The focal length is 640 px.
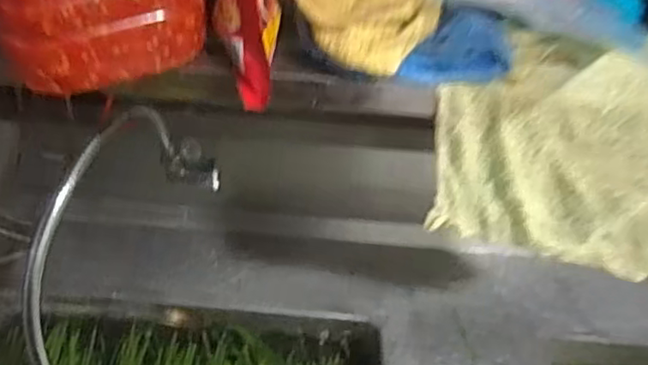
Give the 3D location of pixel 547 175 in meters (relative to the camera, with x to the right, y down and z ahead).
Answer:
(0.140, -0.007, 0.430)

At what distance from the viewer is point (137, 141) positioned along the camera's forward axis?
2.692 feet

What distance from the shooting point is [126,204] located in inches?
32.99

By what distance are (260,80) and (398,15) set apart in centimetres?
8.3

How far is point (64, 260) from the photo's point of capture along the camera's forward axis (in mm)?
828

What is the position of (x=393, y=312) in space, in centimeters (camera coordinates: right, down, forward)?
(7.9, 15.6, 82.0)

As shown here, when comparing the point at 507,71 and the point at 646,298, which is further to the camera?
the point at 646,298

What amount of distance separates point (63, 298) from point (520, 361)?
0.58 meters

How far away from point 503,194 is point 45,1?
0.30 metres

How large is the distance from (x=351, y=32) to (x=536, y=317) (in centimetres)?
60.4

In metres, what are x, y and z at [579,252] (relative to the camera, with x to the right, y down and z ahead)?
(0.184, 0.049, 0.503)

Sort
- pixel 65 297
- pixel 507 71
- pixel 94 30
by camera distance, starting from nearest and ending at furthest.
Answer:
pixel 94 30 < pixel 507 71 < pixel 65 297

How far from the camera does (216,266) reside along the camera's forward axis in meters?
0.83

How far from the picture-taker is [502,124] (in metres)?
0.39

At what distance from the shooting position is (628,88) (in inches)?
14.89

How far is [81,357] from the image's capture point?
2.766 ft

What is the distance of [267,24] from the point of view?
0.34 metres

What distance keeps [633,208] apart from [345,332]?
50.1 cm

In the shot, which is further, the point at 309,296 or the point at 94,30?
the point at 309,296

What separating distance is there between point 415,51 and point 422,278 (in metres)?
0.66

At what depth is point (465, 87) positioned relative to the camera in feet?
1.22

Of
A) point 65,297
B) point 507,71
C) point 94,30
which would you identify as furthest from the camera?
point 65,297
